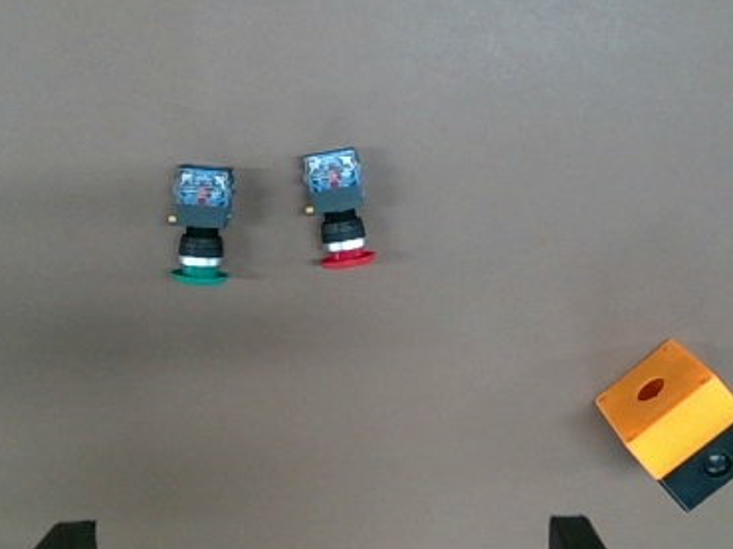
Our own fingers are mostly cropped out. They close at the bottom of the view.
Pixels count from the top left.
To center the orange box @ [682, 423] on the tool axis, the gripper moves 20.7 cm to the right and 8.3 cm down.
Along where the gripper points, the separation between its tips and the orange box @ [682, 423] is 30.7 cm.
